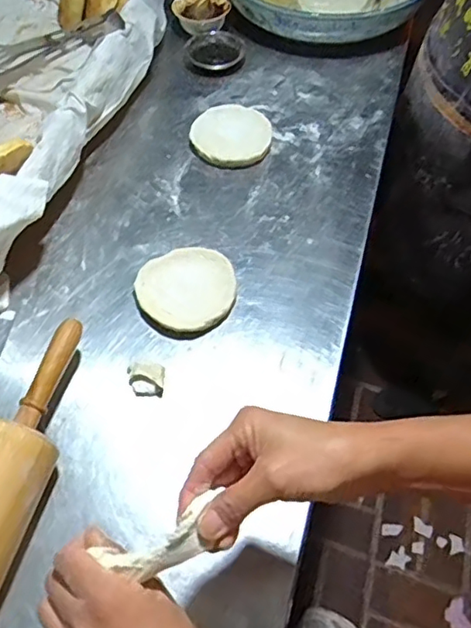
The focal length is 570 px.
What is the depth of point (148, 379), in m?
0.57
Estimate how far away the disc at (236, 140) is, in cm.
78.5
